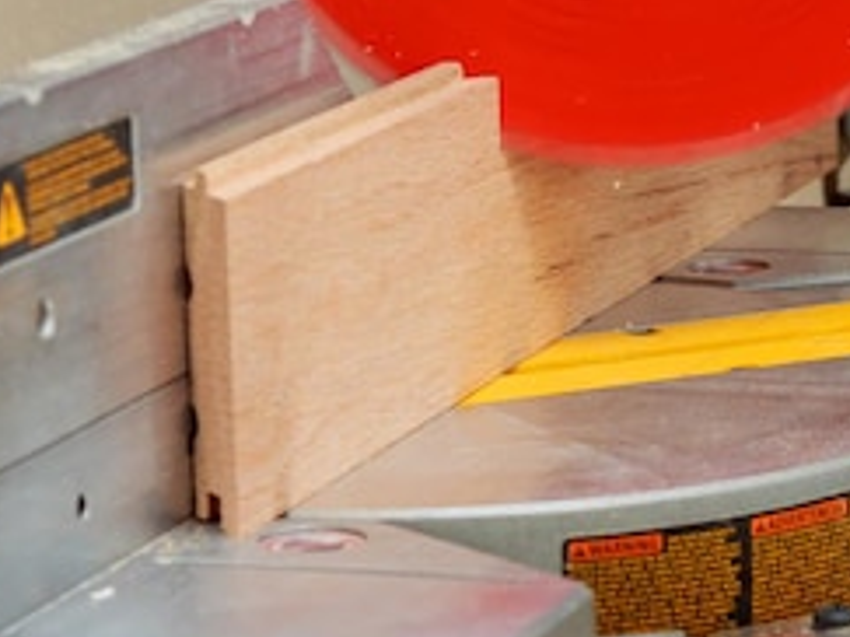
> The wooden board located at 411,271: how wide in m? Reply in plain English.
To fit around the wooden board located at 411,271, the fingers should spread 0.10 meters.
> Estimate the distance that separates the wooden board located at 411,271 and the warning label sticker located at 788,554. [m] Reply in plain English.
The 3D distance between the wooden board located at 411,271 and the warning label sticker located at 788,554 comes to 0.16 meters.
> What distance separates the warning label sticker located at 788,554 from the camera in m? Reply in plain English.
From the viewpoint of this photo, the warning label sticker located at 788,554 is 1.60 meters away.
